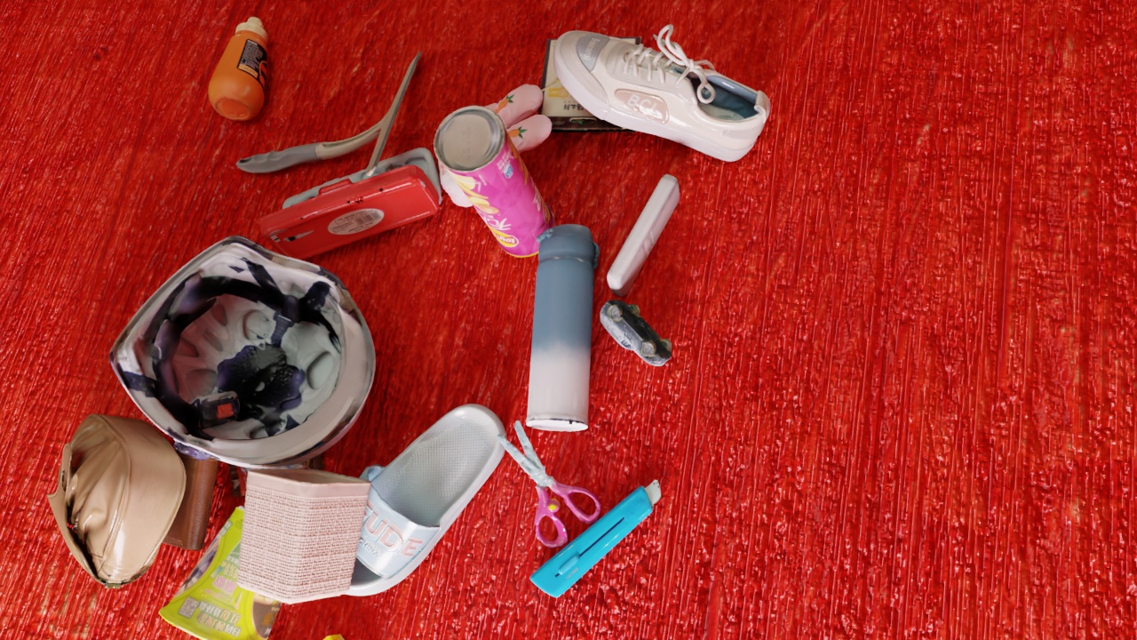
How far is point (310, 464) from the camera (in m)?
0.888
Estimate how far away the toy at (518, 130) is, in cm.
92.5
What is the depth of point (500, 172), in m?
0.803
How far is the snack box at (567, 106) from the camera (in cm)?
94.3
